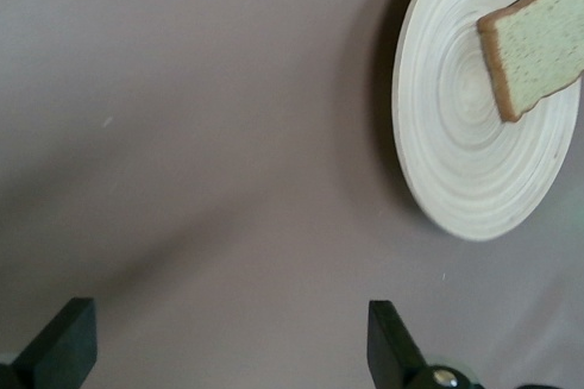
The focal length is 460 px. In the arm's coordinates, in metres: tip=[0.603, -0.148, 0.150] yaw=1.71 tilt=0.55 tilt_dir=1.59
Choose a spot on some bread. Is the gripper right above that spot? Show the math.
Bread: pixel (540, 41)
Spot straight below the gripper: (121, 204)
Gap right in the image ≈ 0.404 m
Gap up in the image ≈ 0.105 m
Image right, in the arm's axes = (cos(yaw), sin(yaw)) = (cos(1.71), sin(1.71)) = (-0.139, 0.990)
Image up, in the arm's axes = (-sin(yaw), cos(yaw)) = (-0.990, -0.139)
Move = gap right × image right + gap up × image up = 0.404 × (-0.139, 0.990) + 0.105 × (-0.990, -0.139) = (-0.160, 0.385) m
New position = tip + move = (0.603, -0.148) + (-0.160, 0.385) = (0.443, 0.237) m
Length of the move = √((-0.160)² + 0.385²) = 0.417 m
Lined up (within 0.02 m)? 0.417 ≥ 0.02, so no
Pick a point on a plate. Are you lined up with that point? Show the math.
Plate: pixel (479, 170)
Spot straight below the gripper: (121, 204)
Gap right in the image ≈ 0.350 m
Gap up in the image ≈ -0.023 m (as if seen from straight overhead; perspective puts the point's pixel above the landing spot)
Image right, in the arm's axes = (cos(yaw), sin(yaw)) = (cos(1.71), sin(1.71)) = (-0.139, 0.990)
Image up, in the arm's axes = (-sin(yaw), cos(yaw)) = (-0.990, -0.139)
Move = gap right × image right + gap up × image up = 0.350 × (-0.139, 0.990) + (-0.023) × (-0.990, -0.139) = (-0.026, 0.350) m
New position = tip + move = (0.603, -0.148) + (-0.026, 0.350) = (0.577, 0.202) m
Length of the move = √((-0.026)² + 0.350²) = 0.351 m
Lined up (within 0.02 m)? 0.351 ≥ 0.02, so no
